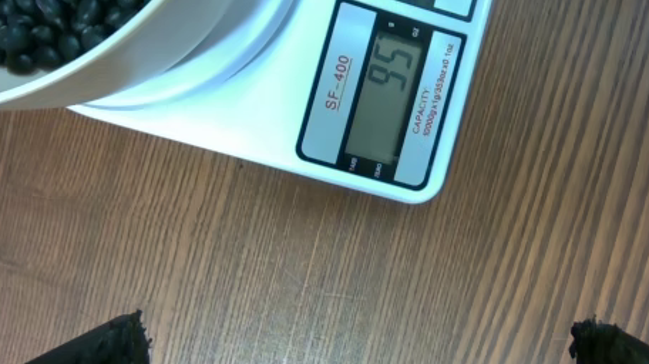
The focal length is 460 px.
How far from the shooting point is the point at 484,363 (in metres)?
0.201

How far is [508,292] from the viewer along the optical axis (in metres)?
0.199

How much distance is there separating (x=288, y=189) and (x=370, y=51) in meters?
0.071

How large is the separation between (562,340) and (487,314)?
3.6 centimetres

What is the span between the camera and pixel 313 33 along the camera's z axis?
7.34 inches

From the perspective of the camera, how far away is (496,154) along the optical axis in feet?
0.653

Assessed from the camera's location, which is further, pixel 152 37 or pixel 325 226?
pixel 325 226

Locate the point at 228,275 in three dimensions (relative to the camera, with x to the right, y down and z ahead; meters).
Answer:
(-0.043, 0.042, 0.215)

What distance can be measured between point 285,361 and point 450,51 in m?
0.154

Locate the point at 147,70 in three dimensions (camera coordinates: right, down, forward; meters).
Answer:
(-0.050, -0.032, 0.138)

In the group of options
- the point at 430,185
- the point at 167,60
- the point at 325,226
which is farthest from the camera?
the point at 325,226

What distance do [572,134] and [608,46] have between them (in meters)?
0.043

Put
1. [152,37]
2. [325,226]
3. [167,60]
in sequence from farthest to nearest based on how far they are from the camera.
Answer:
[325,226] → [167,60] → [152,37]

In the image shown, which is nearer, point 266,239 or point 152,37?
point 152,37

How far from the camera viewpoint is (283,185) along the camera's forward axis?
0.212m

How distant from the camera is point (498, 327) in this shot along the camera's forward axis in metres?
0.200

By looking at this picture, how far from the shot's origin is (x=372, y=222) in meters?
0.207

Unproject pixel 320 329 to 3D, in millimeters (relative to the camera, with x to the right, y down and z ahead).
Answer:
(-1, 66, 210)

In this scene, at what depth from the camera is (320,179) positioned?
0.189m

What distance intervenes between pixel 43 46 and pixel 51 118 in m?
0.060

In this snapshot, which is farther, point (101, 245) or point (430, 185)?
point (101, 245)

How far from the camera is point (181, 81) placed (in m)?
0.181

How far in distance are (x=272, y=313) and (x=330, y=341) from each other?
2.9cm
